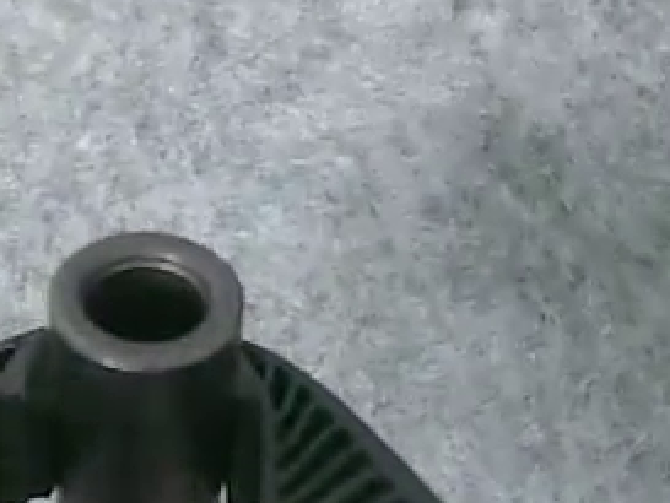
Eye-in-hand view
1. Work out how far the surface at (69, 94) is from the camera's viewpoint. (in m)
approx. 0.237 m
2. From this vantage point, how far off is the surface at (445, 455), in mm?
approx. 208 mm
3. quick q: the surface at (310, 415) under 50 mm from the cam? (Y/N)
N
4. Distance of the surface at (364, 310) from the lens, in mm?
approx. 217 mm
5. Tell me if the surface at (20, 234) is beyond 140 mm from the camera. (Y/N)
Y
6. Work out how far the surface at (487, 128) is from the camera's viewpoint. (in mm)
approx. 220 mm
